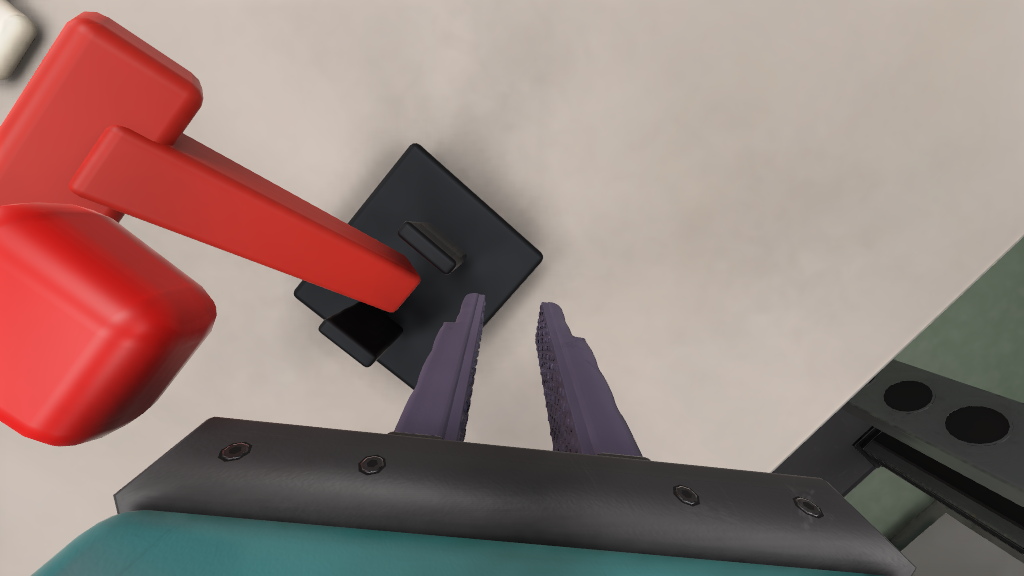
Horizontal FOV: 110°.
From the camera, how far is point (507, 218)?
0.291m

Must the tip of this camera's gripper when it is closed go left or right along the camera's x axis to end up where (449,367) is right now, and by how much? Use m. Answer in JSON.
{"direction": "left", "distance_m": 0.020}

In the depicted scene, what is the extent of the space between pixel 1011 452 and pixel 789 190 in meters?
0.602

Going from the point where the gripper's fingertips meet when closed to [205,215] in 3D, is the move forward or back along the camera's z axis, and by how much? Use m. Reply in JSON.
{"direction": "back", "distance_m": 0.076}

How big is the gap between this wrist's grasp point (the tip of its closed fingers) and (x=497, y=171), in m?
0.133

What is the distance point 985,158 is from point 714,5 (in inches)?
9.90

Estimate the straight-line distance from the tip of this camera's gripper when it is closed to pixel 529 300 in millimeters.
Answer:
96

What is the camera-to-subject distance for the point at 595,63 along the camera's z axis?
10.78 inches

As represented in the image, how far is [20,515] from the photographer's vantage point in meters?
0.325

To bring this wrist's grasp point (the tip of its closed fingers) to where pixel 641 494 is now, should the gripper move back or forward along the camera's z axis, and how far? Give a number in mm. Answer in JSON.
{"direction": "back", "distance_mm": 140}

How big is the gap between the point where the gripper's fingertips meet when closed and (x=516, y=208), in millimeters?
115

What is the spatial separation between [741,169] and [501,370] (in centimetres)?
25.2

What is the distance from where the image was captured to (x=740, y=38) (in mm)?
273

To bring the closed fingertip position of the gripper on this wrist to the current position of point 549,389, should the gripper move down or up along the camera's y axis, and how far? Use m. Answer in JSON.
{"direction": "down", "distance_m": 0.023}

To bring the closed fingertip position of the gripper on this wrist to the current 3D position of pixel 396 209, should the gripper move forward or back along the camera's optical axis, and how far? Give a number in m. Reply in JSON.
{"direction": "forward", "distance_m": 0.042}

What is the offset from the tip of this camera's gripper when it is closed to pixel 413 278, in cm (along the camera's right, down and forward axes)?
(-5.4, -2.2, -0.5)

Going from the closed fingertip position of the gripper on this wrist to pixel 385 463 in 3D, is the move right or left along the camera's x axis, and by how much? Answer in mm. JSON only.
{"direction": "left", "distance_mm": 22}

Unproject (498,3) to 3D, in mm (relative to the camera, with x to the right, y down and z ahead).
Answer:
(-10, -207, 266)

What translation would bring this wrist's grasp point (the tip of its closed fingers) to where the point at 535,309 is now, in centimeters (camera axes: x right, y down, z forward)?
(2.0, 0.1, 9.6)

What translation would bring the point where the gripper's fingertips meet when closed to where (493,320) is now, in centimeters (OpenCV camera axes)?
(-1.5, 1.0, 9.7)
